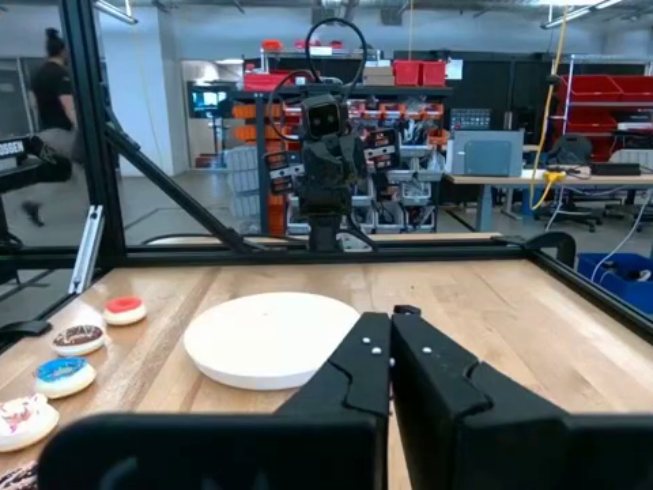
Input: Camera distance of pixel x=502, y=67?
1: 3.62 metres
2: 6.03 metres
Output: 1
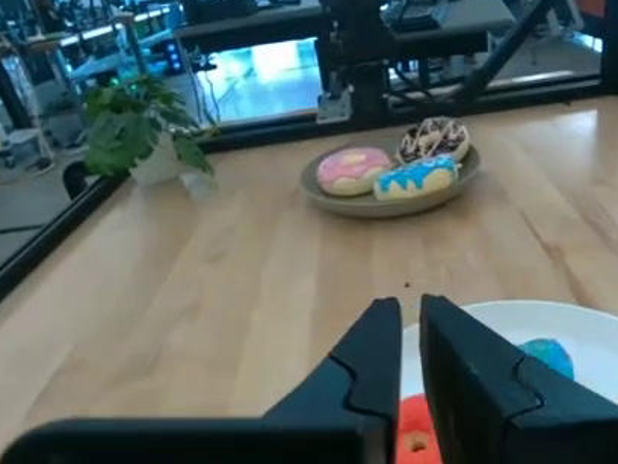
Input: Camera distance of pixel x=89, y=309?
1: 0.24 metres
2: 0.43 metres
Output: 2
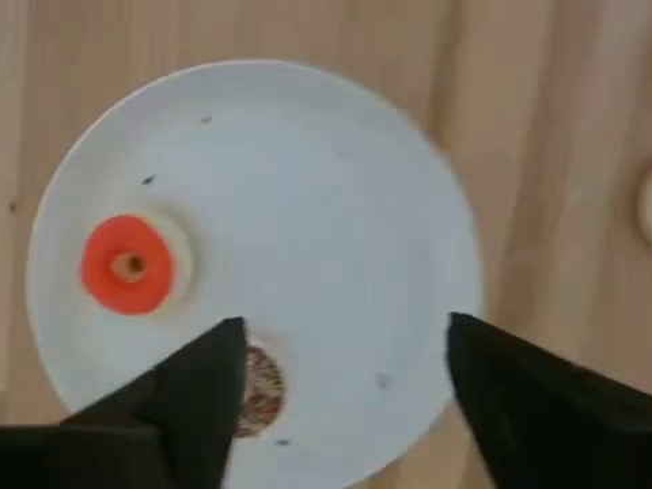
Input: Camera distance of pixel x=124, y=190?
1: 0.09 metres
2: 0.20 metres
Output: 2
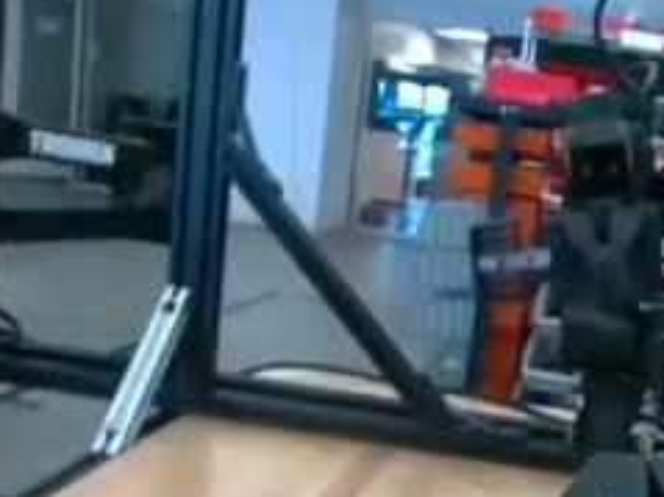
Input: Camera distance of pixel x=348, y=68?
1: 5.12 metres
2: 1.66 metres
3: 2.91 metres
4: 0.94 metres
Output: 1
